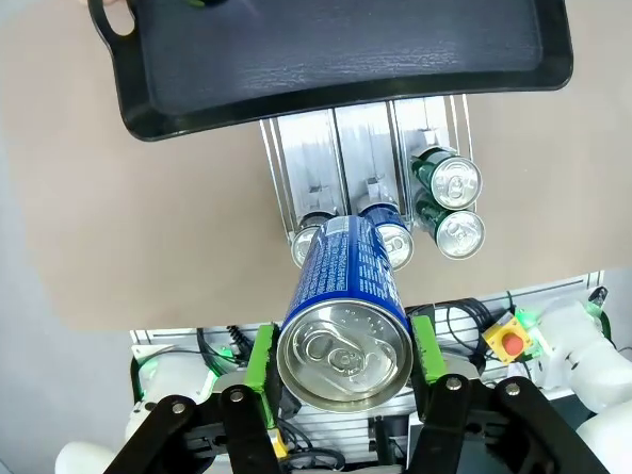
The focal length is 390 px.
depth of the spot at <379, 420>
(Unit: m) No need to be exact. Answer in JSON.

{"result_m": 0.80}

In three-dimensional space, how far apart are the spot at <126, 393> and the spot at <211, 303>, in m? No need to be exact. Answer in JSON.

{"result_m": 1.84}

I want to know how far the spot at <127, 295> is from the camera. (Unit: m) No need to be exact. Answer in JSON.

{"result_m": 0.58}

